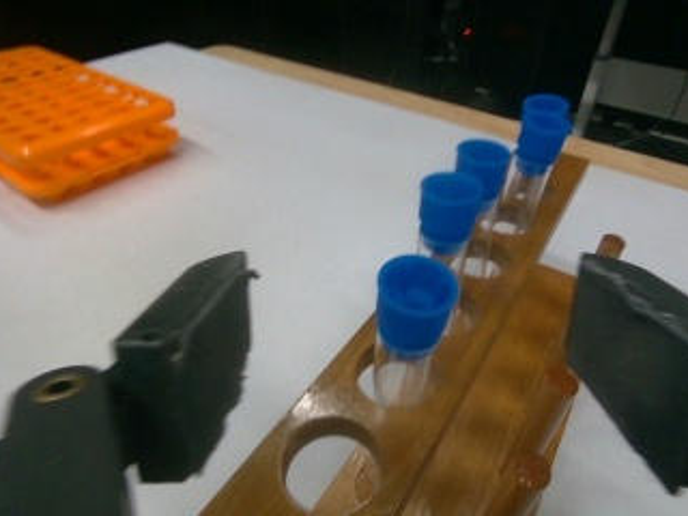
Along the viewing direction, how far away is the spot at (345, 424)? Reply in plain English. The z-distance from the camera to the spot at (345, 424) is 0.116 m.
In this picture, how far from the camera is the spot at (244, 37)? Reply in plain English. The spot at (244, 37) sits 1.635 m from the camera.
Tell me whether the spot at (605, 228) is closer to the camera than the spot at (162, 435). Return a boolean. false
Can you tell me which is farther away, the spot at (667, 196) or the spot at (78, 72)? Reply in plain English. Of the spot at (667, 196) and the spot at (78, 72), the more remote from the camera is the spot at (78, 72).
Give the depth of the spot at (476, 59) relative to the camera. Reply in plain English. The spot at (476, 59) lies at roughly 2.011 m from the camera.
